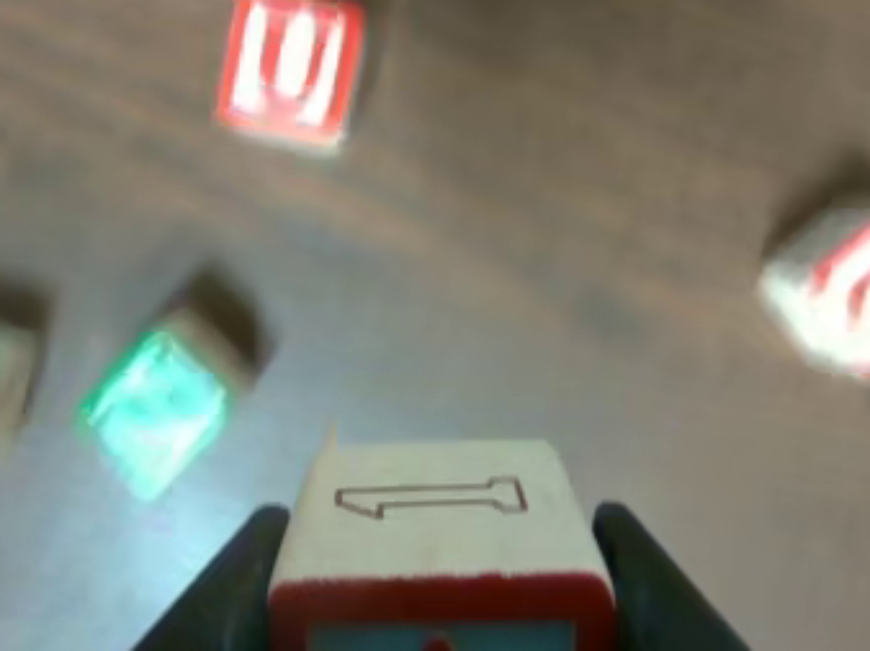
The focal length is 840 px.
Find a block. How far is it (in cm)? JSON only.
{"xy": [438, 580], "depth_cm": 7.0}
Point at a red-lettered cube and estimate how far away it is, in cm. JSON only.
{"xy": [297, 27], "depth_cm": 19.8}
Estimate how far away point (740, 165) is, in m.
0.233
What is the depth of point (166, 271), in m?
0.229
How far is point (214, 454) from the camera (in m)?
0.232
